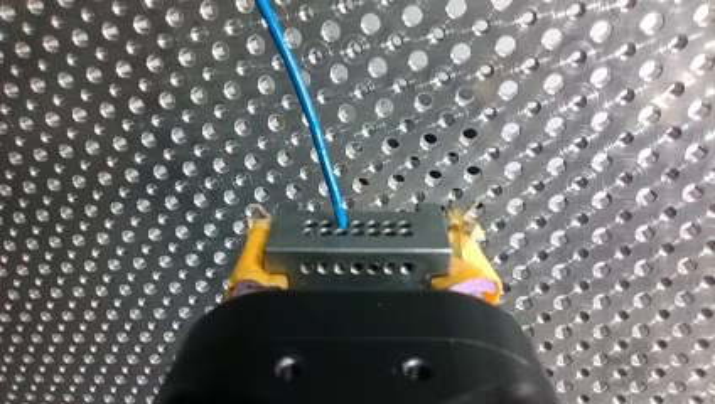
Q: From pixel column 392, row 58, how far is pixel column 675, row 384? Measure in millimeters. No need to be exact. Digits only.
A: 242
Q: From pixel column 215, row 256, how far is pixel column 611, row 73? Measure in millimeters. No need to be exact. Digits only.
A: 244
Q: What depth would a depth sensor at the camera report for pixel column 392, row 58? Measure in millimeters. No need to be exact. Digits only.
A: 245
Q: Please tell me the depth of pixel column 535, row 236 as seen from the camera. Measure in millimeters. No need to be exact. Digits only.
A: 269
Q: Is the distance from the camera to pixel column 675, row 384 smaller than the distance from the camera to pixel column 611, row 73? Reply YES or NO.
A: NO.
